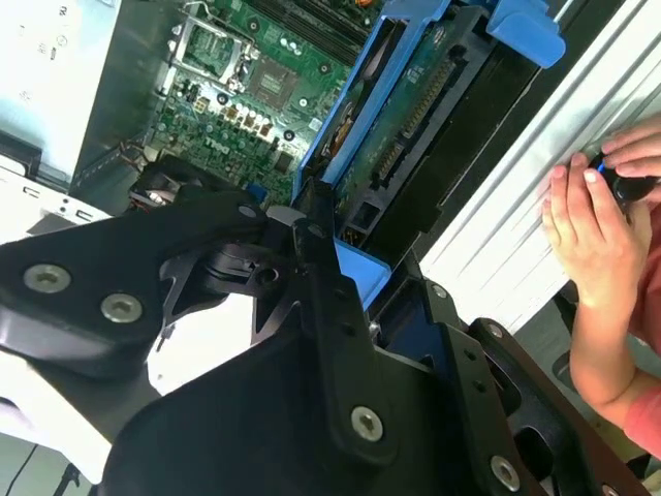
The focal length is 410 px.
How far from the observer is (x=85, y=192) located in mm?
318

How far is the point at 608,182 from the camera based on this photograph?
42.5cm

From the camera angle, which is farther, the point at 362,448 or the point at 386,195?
the point at 386,195

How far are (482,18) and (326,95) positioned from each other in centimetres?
32.1

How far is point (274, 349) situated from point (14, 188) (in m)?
0.305

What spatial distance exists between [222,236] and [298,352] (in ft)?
0.113

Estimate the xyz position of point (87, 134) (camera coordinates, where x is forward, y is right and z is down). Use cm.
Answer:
(28.9, -17.2, -7.9)

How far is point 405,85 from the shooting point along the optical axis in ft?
0.418

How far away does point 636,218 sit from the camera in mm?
457

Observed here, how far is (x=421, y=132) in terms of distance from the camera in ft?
0.378

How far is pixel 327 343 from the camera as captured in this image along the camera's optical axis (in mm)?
75

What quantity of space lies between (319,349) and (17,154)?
0.310 m

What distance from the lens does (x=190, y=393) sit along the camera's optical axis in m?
0.063

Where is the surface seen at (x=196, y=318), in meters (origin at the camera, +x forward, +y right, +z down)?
(0.569, -0.183, 0.101)

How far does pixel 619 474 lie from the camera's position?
8.2 centimetres

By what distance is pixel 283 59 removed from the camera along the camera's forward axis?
1.279 feet

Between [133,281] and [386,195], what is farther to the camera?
[386,195]

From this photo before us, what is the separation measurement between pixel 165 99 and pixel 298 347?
15.63 inches

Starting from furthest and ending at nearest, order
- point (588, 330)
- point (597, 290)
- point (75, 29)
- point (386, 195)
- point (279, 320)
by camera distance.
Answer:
point (588, 330)
point (597, 290)
point (75, 29)
point (386, 195)
point (279, 320)

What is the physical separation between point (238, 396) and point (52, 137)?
0.299 meters

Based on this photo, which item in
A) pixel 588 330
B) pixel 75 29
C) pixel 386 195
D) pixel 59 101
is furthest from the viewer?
pixel 588 330

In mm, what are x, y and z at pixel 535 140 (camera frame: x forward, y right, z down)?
(450, 229, -117)

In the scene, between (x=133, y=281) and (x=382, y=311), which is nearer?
(x=133, y=281)
